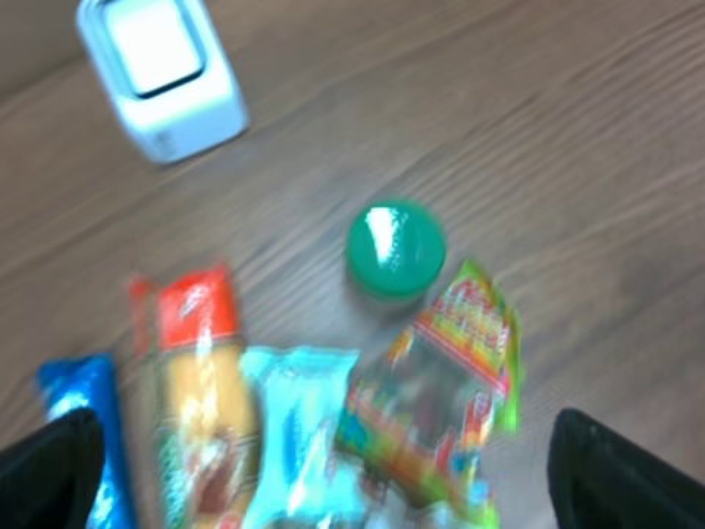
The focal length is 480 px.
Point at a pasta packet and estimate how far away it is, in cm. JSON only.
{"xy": [429, 397], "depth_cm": 32.4}
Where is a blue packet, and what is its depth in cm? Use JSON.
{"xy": [77, 381], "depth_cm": 35.4}
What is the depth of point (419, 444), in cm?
31.8
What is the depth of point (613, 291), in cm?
37.7
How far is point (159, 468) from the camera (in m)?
0.372
